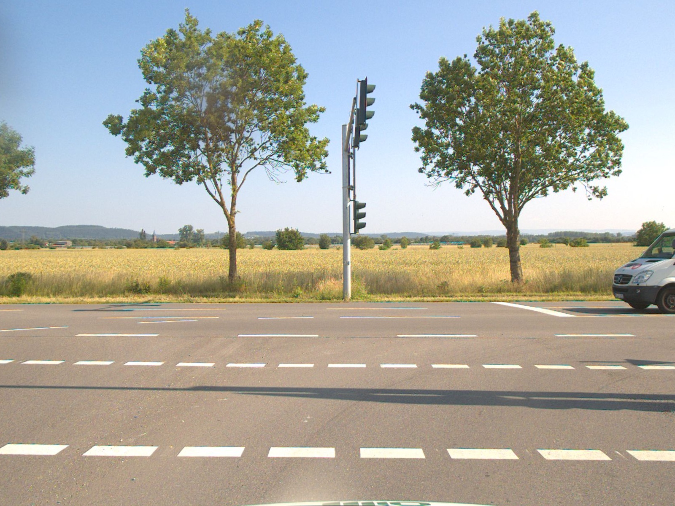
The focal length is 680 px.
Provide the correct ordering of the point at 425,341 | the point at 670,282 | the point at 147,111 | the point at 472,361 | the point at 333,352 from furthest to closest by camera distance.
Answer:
the point at 147,111 > the point at 670,282 > the point at 425,341 > the point at 333,352 > the point at 472,361

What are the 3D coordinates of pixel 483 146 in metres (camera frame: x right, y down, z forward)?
(6.55, -4.54, 30.48)

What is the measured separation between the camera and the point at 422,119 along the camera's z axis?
1308 inches

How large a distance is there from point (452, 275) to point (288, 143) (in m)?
12.3

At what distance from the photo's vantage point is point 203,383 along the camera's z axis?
7.99 metres

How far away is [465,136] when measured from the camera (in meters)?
33.2

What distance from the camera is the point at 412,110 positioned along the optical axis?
33.3 m

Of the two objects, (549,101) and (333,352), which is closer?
(333,352)

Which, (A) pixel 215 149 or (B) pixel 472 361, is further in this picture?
(A) pixel 215 149

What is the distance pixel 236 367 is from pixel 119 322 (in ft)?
23.9

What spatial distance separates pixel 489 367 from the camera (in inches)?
356

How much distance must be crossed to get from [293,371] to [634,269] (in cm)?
1299

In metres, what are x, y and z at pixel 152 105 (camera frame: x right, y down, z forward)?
(-8.38, -6.36, 30.87)

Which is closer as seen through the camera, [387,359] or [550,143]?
[387,359]

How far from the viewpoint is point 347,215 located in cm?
2505

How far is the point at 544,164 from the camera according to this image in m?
33.4

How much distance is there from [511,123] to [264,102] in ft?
39.0

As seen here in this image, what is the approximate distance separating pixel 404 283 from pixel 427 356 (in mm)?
25753

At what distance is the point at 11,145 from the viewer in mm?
35304

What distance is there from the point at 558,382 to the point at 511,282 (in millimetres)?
26261

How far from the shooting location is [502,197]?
116 ft

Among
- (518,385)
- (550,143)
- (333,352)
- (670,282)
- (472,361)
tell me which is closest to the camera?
(518,385)

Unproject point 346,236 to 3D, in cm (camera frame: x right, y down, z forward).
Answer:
(34, -56, 2494)
